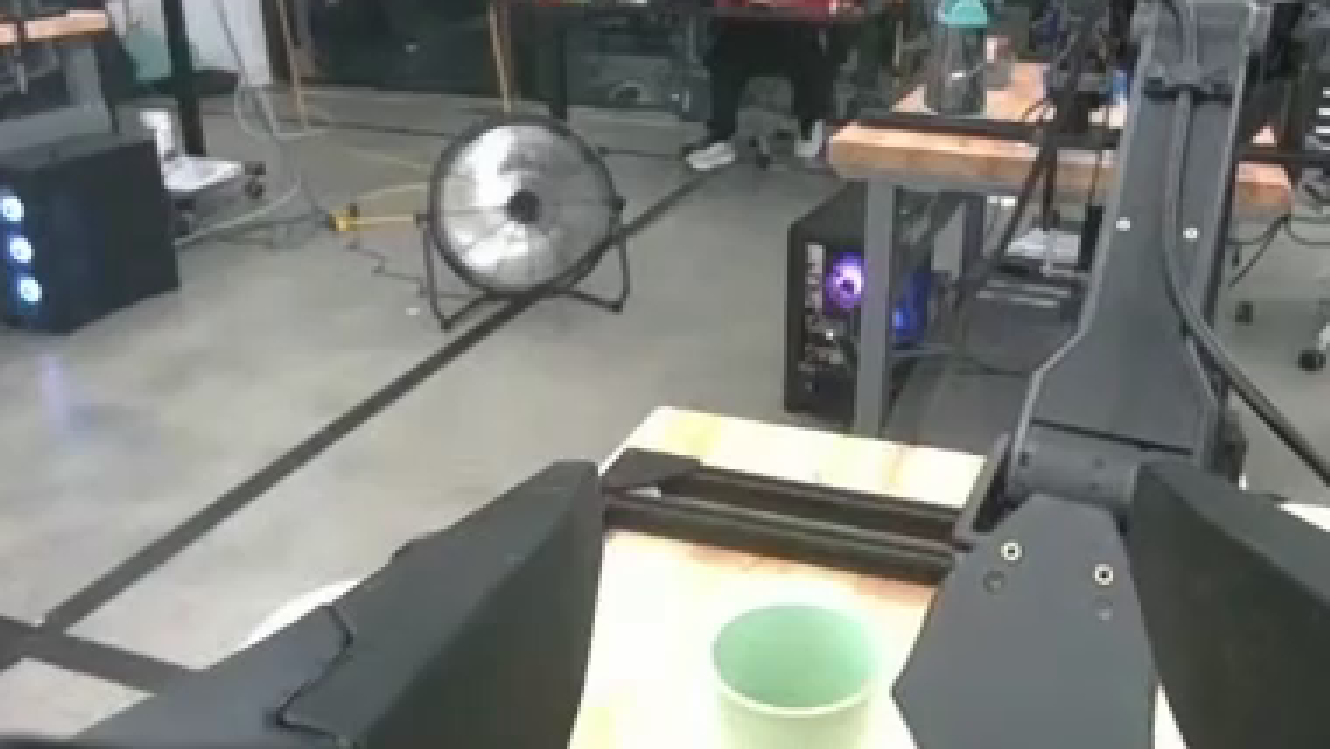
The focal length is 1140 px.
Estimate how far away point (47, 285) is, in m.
3.171
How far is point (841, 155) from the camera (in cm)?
193.7
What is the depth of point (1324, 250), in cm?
376.3
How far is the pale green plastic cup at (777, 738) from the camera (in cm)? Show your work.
Actual span ≈ 6.0 cm
Endpoints: (726, 738), (862, 738)
Span in the image = 862 − 726 = 136 px
Distance from the camera = focal length × actual span ÷ span in the image = 1140 × 6.0 ÷ 136 = 50.3 cm
